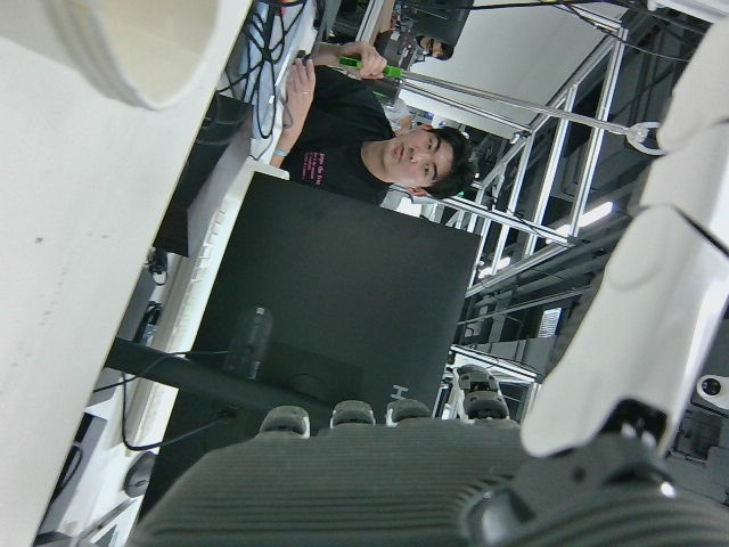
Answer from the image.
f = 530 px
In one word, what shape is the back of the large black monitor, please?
Rectangular
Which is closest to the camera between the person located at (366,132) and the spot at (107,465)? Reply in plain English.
The spot at (107,465) is closest.
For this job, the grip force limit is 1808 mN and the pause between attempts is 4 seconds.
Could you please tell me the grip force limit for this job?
The grip force limit is 1808 mN.
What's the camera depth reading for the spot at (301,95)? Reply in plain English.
116.6 cm or so.
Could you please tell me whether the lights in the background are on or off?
They are on
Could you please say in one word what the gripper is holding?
Nothing
